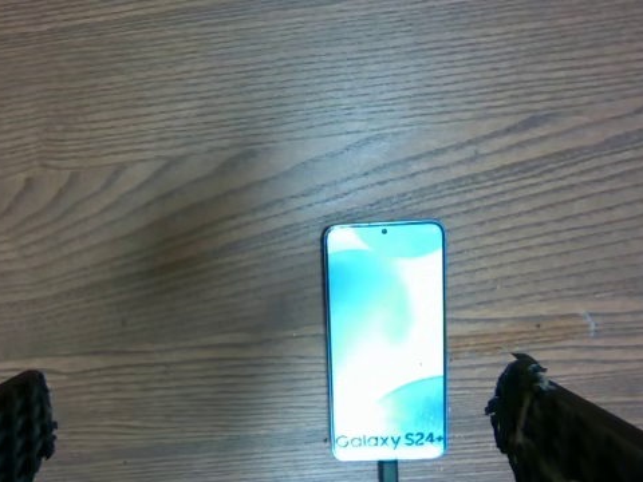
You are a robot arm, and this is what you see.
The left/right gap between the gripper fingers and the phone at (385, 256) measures 77 mm to the right.
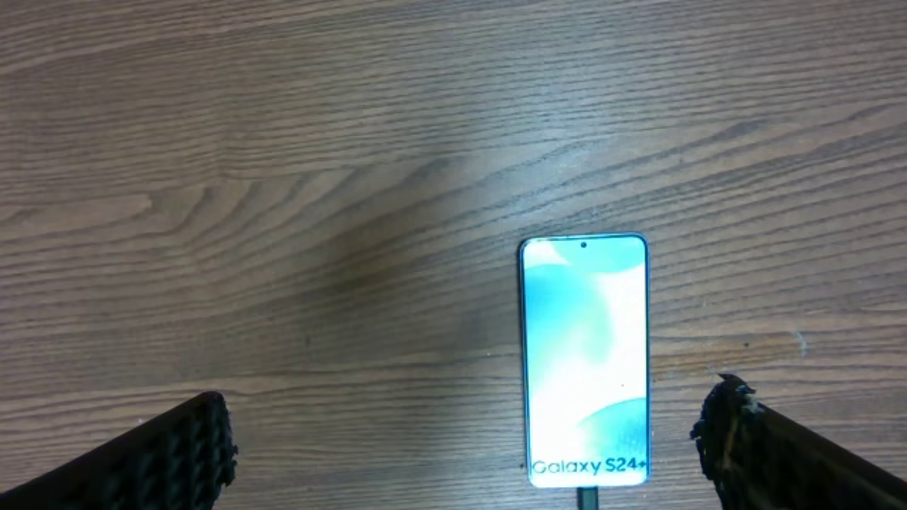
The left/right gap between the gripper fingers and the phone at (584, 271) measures 77 mm to the right.
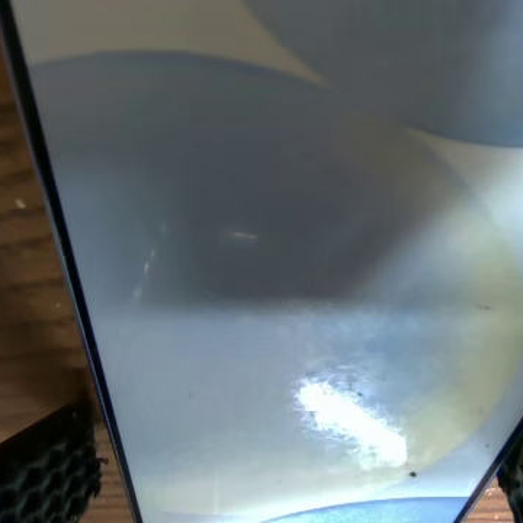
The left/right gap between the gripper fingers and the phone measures 11 mm to the right.
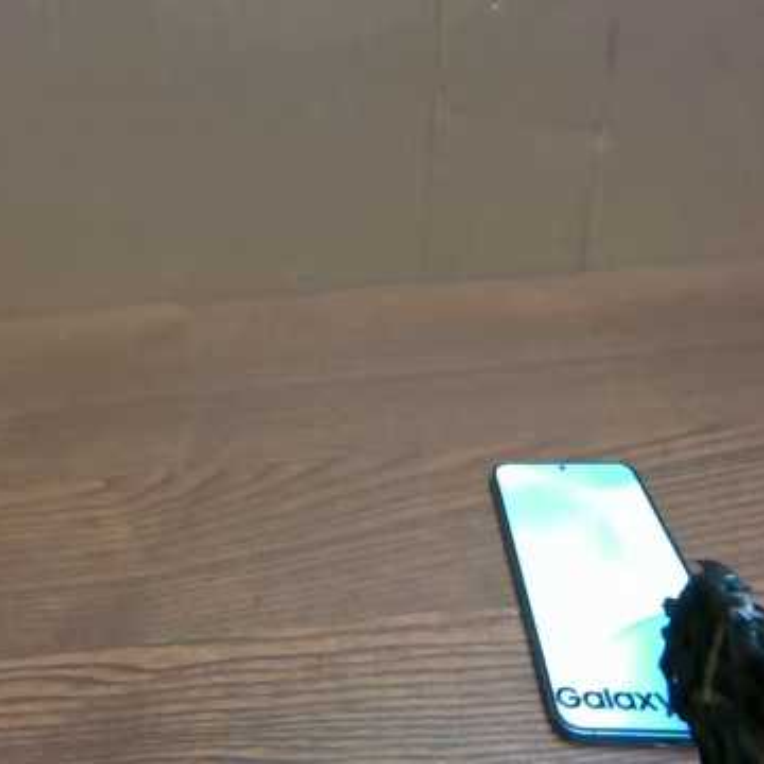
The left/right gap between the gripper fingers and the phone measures 136 mm to the right.
